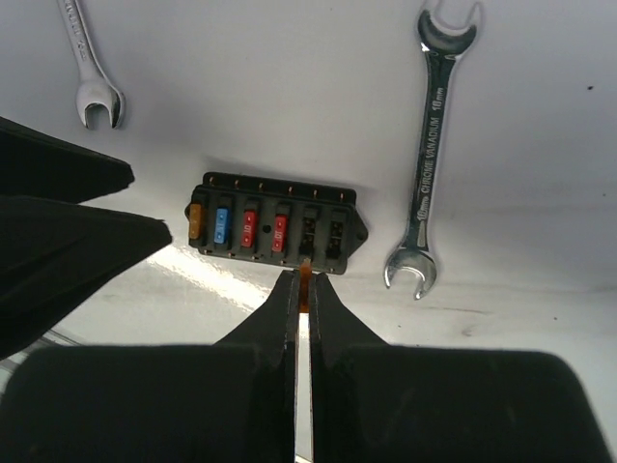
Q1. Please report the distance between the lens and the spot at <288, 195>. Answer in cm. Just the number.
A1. 21.8

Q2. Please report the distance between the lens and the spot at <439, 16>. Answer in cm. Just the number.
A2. 20.6

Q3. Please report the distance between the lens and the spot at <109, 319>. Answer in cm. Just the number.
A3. 26.8

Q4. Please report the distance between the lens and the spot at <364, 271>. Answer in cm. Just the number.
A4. 23.9

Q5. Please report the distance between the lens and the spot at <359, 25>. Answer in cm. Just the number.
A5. 21.5

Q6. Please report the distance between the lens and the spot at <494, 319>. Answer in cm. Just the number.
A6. 23.4

